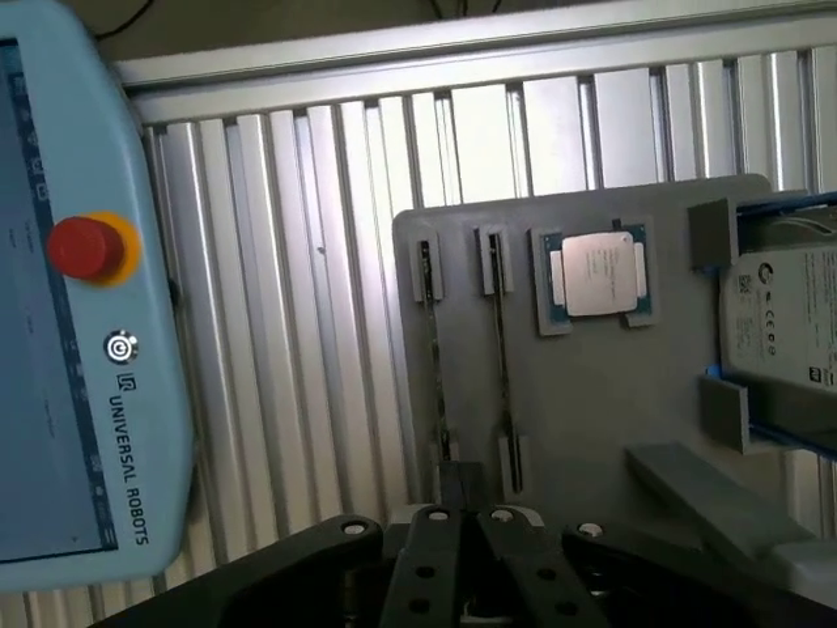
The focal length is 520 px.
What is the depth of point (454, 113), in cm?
28.8
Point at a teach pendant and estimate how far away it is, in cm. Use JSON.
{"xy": [79, 394], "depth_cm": 26.4}
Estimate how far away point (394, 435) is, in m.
0.301
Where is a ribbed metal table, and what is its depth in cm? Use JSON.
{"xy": [328, 262], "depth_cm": 29.6}
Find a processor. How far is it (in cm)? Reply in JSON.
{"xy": [600, 275], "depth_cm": 27.0}
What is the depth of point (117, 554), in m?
0.267
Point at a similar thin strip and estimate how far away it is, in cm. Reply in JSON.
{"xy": [500, 355], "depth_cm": 28.4}
